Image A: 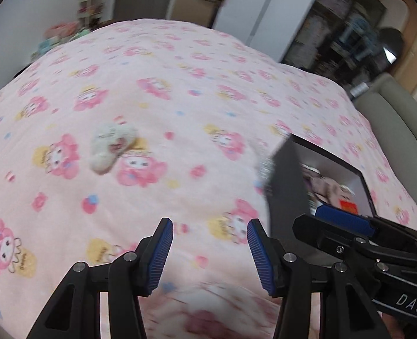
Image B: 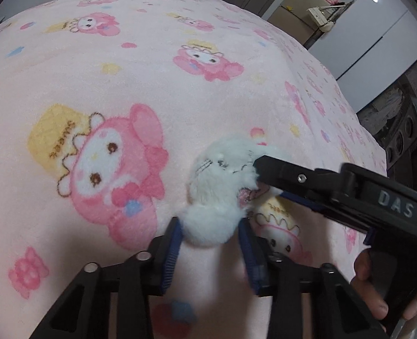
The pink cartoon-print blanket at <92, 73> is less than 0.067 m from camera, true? no
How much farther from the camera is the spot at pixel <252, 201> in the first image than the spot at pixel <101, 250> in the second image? 0.249 m
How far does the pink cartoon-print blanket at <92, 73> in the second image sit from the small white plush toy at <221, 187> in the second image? 0.135 m
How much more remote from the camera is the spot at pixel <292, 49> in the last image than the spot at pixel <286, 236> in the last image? 0.457 m
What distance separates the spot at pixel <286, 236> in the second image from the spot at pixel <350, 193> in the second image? 0.102 m
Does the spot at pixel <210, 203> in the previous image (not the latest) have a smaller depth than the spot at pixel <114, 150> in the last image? no
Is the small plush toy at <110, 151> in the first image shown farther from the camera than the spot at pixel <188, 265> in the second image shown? yes
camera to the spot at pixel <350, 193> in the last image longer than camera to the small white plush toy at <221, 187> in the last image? no
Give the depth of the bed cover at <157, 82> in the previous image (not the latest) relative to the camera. 0.403 m
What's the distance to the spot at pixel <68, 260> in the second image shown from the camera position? 0.065 m
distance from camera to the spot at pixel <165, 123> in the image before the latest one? 0.357 m
